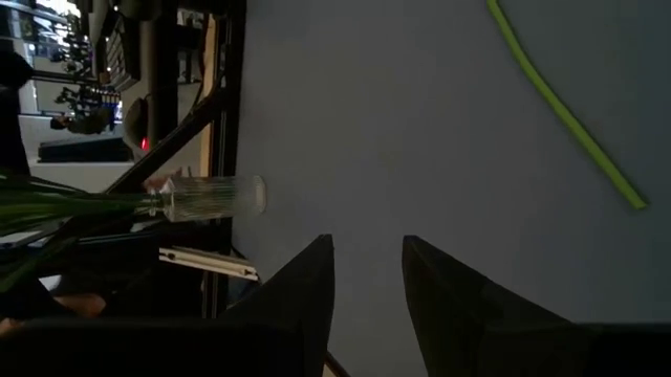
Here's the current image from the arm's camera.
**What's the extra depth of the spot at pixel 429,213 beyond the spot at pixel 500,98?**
0.045 m

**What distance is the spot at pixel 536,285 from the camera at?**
0.181 m

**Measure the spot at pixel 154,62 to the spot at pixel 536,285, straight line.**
0.800 m

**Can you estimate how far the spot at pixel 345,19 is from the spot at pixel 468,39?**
0.129 m

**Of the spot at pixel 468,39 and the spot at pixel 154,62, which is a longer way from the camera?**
The spot at pixel 154,62

